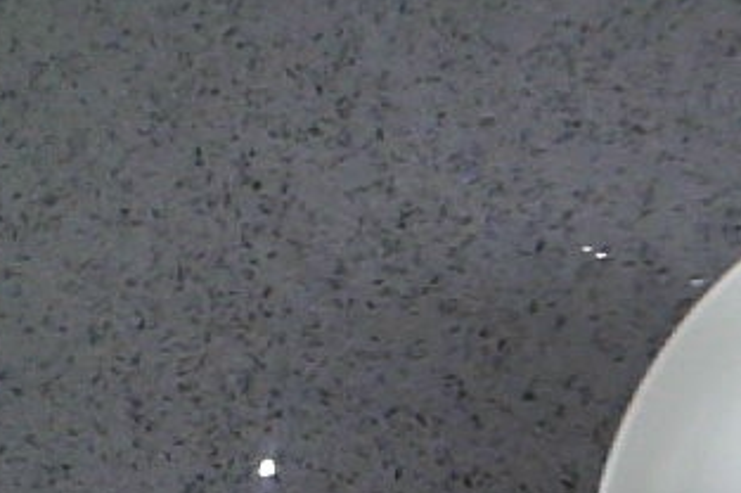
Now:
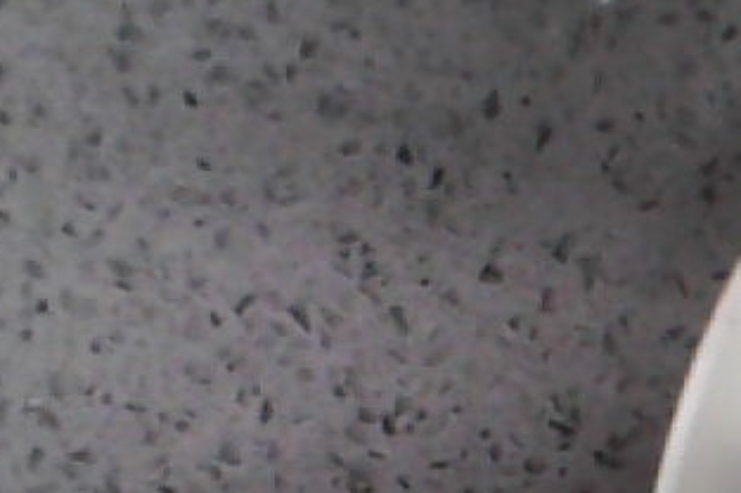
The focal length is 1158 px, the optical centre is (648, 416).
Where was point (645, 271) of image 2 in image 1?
[614, 390]
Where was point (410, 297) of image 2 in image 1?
[483, 405]
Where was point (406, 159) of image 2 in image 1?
[484, 331]
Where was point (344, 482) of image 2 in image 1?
out of view
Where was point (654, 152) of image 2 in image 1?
[621, 327]
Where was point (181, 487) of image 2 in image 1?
out of view
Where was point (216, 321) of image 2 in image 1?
[374, 418]
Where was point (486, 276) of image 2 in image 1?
[526, 393]
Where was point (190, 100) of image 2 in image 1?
[370, 302]
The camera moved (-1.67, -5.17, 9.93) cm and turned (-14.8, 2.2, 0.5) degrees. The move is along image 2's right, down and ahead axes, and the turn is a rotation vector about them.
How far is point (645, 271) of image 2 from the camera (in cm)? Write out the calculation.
In image 1: (614, 390)
Lens distortion: small
With the camera's turn undone = (614, 390) rotated by (14.8, -2.2, -0.5) degrees = (565, 82)
Shift in y = 82 - 271 = -189 px
Pixels from centre = 82 - 416 = -334 px
Depth = (focal length * move down - pixels from centre * move ahead) / shift = (1158 * (-5.17) - (-334) * 9.93) / (-189) = (-5986.86 - (-3316.62)) / (-189) = -2670.24 / (-189) = 14.1 cm
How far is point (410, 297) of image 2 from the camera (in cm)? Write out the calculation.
In image 1: (483, 405)
Lens distortion: small
With the camera's turn undone = (483, 405) rotated by (14.8, -2.2, -0.5) degrees = (429, 99)
Shift in y = 99 - 297 = -198 px
Pixels from centre = 99 - 416 = -317 px
Depth = (focal length * move down - pixels from centre * move ahead) / shift = (1158 * (-5.17) - (-317) * 9.93) / (-198) = (-5986.86 - (-3147.81)) / (-198) = -2839.05 / (-198) = 14.3 cm
